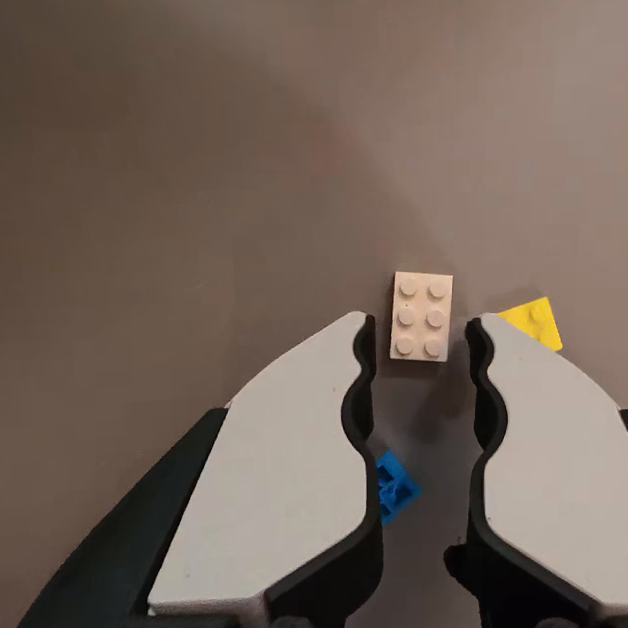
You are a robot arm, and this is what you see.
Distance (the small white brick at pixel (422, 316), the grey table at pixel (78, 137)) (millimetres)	103
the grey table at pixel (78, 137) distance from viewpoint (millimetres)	159
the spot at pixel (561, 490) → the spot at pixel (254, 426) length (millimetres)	52
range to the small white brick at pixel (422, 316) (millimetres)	143
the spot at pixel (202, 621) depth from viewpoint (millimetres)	63
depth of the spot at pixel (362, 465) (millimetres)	81
